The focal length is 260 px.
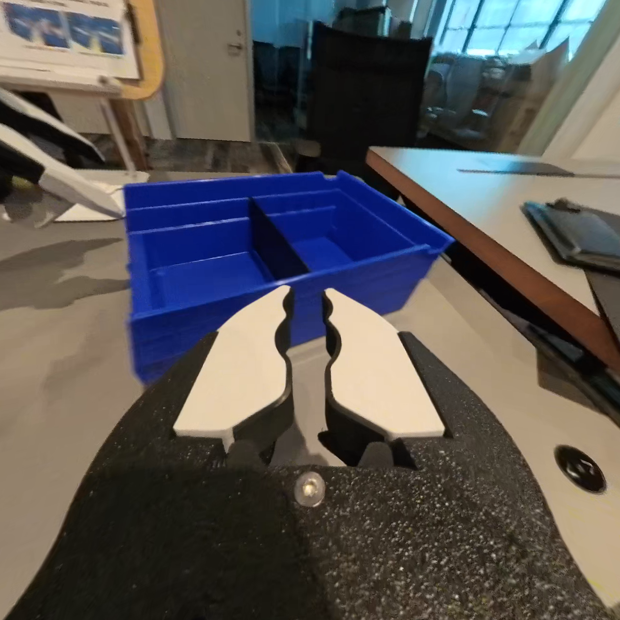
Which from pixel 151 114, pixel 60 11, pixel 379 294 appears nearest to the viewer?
pixel 379 294

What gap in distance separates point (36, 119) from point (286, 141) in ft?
12.97

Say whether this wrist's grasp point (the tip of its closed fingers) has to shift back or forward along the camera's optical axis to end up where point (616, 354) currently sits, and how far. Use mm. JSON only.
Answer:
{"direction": "forward", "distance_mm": 94}

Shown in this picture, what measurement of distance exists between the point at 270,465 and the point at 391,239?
27.4 cm

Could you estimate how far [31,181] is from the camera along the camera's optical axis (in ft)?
0.60

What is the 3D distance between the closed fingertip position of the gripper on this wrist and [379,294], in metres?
0.14

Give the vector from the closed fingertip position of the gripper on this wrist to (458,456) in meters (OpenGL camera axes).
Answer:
(0.033, -0.042, 0.086)

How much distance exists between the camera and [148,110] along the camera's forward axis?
9.587 ft

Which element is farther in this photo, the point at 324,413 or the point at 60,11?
the point at 60,11

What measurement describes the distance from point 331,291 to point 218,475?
0.274 feet

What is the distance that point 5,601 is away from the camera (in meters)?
0.14

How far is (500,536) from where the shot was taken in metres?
0.04

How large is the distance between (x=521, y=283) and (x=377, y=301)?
0.624 ft

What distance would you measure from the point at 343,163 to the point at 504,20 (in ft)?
15.87

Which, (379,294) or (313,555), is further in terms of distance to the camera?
(379,294)

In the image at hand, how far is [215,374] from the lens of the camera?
7.7 centimetres

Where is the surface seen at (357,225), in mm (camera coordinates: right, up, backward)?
(68, 121, -373)

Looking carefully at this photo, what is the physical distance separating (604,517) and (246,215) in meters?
0.44

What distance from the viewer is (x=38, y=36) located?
0.34m

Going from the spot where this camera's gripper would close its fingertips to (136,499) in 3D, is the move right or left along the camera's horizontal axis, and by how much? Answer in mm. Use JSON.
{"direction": "left", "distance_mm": 33}

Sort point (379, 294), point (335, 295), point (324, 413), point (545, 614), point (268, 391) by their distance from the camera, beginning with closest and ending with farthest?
point (545, 614) → point (268, 391) → point (335, 295) → point (324, 413) → point (379, 294)

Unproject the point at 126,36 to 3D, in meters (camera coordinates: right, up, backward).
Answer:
(-0.249, 0.373, -0.354)

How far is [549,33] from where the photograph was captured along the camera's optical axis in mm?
3093

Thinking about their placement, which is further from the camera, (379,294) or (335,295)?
(379,294)

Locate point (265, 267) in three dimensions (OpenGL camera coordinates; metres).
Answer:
(-0.062, 0.059, -0.361)

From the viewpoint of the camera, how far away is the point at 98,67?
361 mm

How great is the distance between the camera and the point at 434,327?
12.28 inches
